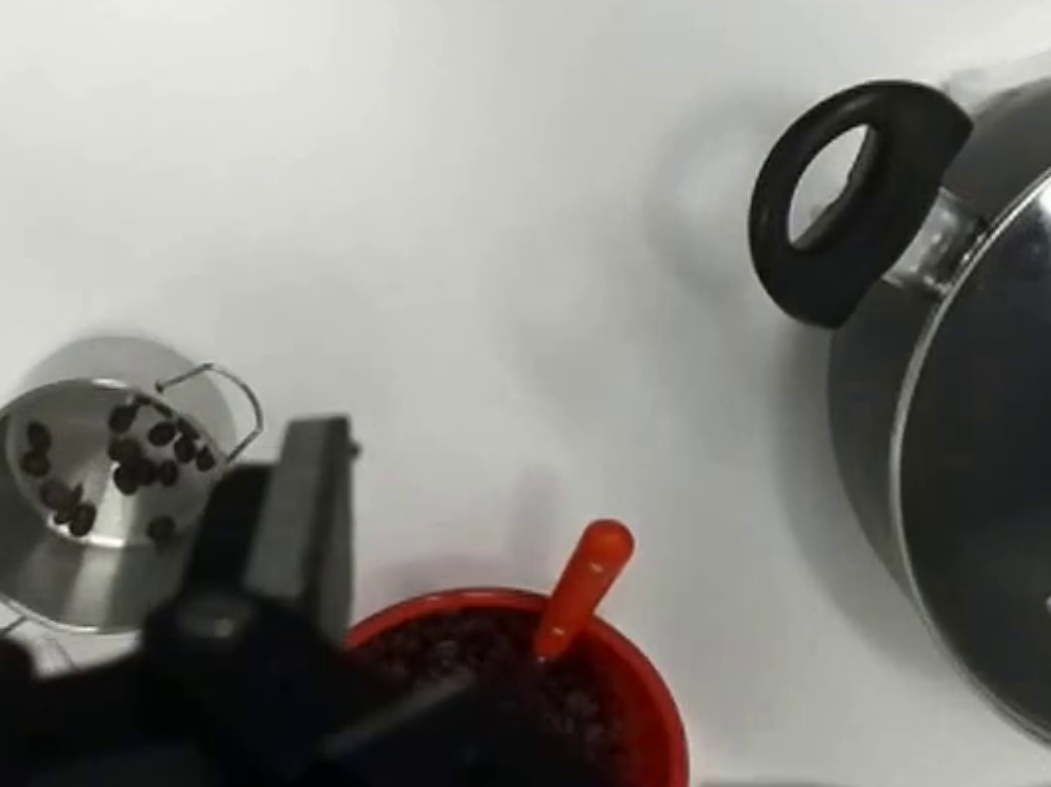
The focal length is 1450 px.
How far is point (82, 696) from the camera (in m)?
0.112
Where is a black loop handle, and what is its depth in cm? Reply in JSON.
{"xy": [825, 268], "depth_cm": 45.3}
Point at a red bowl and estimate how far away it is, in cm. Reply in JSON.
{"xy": [657, 744], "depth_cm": 58.3}
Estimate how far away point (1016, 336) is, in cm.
46.9
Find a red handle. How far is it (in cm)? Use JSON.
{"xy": [603, 550], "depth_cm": 53.6}
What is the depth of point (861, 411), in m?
0.520
